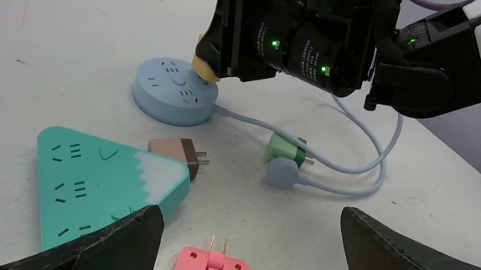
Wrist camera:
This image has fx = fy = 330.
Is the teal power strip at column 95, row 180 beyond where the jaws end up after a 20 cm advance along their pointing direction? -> no
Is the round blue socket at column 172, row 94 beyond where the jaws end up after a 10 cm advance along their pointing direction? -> yes
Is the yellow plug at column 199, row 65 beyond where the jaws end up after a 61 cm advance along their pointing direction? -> no
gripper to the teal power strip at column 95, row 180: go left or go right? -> left
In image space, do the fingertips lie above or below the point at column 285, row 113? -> below
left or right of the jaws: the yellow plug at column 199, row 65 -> left
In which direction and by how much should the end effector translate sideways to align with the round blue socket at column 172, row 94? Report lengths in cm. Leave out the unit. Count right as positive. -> -10.1
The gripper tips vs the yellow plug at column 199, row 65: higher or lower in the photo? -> lower
